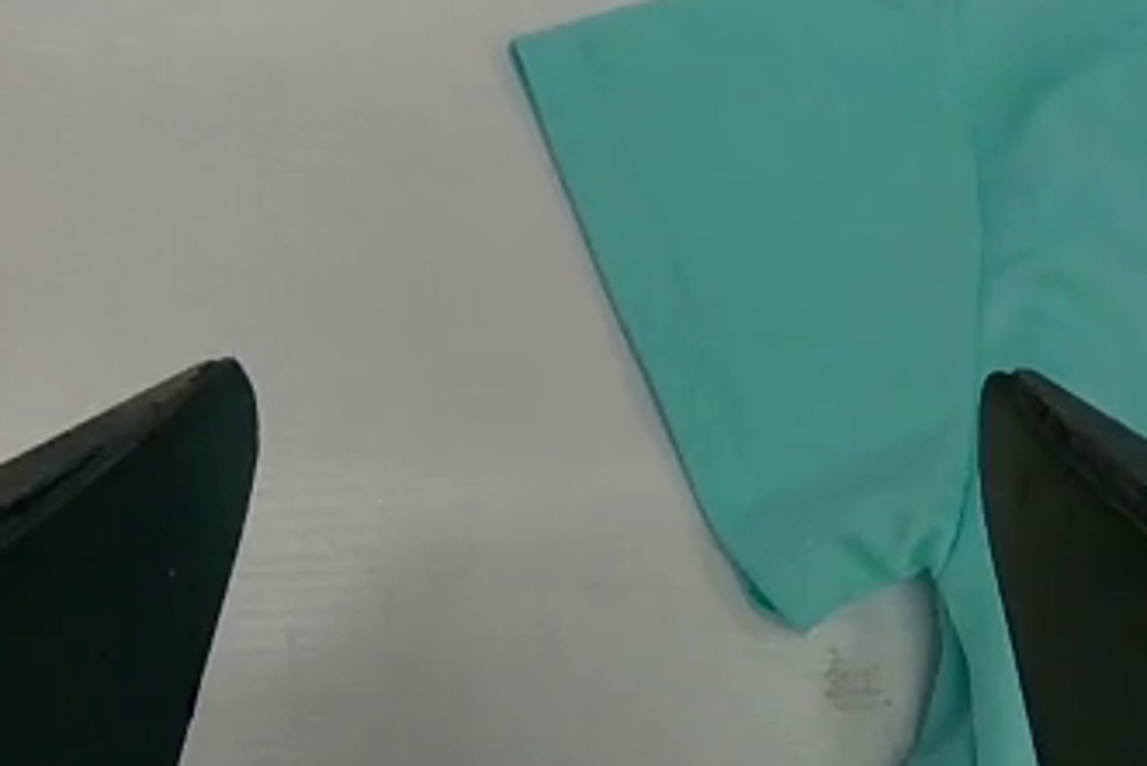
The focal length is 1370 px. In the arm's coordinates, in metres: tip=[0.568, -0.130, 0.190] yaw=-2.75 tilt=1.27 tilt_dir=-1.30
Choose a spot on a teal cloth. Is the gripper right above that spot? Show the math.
Teal cloth: pixel (874, 178)
Spot straight below the gripper: (364, 569)
Error right in the picture ≈ 0.125 m
Error up in the picture ≈ 0.109 m
Picture right, in the arm's axes = (cos(yaw), sin(yaw)) = (cos(-2.75), sin(-2.75)) = (-0.924, -0.382)
Picture up, in the arm's axes = (-sin(yaw), cos(yaw)) = (0.382, -0.924)
Move = error right · picture right + error up · picture up = 0.125 · (-0.924, -0.382) + 0.109 · (0.382, -0.924) = (-0.074, -0.148) m
Goal = tip + move = (0.568, -0.130) + (-0.074, -0.148) = (0.494, -0.278) m
Distance to move = √((-0.074)² + (-0.148)²) = 0.165 m
Lined up (within 0.02 m)? 0.165 ≥ 0.02, so no
